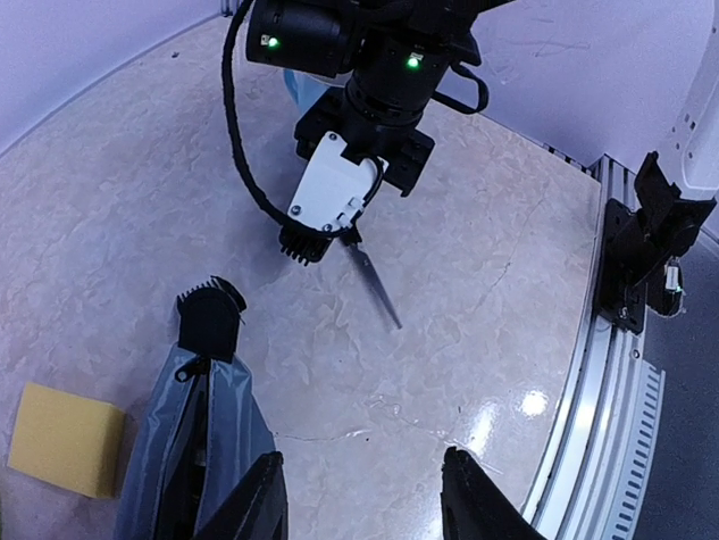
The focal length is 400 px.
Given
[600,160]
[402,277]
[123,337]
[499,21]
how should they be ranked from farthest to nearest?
[600,160], [499,21], [402,277], [123,337]

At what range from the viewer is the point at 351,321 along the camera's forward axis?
332mm

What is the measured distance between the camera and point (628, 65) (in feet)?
1.403

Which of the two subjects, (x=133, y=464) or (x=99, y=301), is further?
(x=99, y=301)

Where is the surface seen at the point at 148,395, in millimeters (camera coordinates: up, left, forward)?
(-96, 163, 271)

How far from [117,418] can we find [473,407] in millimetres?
275

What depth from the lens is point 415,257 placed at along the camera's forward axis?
14.84 inches

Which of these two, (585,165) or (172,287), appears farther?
(585,165)

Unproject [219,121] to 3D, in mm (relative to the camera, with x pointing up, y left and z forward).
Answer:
(180, 169, 443)

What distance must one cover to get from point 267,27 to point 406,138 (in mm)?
137

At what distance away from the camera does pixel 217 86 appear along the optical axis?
481 millimetres

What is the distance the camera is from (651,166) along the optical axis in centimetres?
32.0

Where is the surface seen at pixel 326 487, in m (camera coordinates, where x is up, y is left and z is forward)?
(-0.155, 0.024, 0.259)

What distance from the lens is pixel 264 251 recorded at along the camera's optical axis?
1.164 ft

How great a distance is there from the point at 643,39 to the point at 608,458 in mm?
522

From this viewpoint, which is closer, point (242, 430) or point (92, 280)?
point (242, 430)

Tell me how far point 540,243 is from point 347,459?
303mm

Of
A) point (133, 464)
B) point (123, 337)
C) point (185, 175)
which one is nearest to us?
point (133, 464)

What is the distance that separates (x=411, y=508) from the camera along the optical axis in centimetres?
25.7

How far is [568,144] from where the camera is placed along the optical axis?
57.5 cm

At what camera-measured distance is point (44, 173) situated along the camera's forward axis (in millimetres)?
365

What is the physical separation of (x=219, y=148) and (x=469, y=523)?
43.5 centimetres

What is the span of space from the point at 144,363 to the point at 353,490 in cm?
18.9
